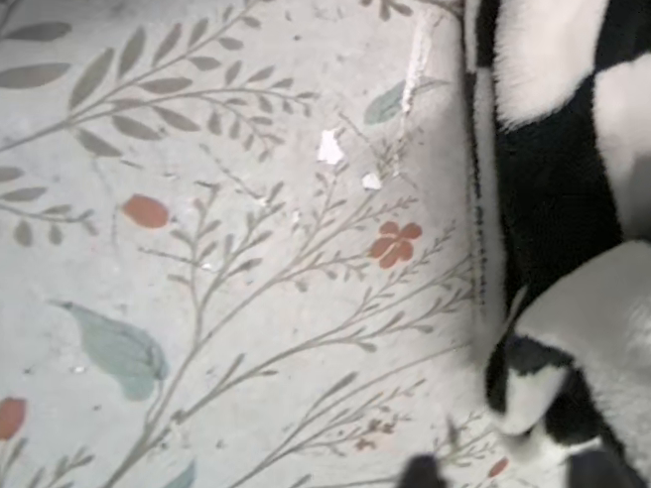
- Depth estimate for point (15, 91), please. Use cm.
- About 14.1 centimetres.
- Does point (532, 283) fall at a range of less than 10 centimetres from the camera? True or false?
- False.
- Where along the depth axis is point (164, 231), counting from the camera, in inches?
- About 6.4 inches.
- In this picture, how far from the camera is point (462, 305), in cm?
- About 20.3 centimetres.
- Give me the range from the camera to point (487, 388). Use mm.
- About 203 millimetres.
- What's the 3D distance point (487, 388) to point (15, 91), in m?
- About 0.139 metres.
